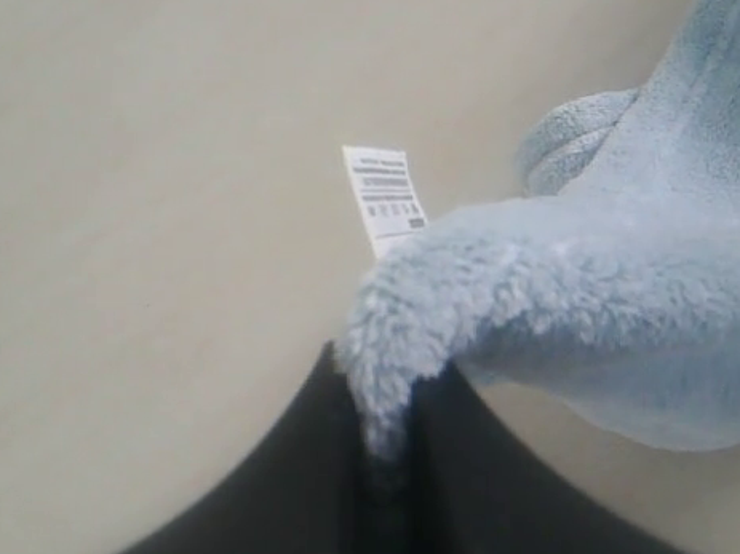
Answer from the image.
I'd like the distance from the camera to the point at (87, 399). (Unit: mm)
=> About 419 mm.
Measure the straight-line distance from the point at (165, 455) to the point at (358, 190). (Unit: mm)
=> About 161 mm.
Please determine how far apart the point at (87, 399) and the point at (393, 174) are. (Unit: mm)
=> About 198 mm.
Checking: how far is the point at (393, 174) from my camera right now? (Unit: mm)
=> About 397 mm.
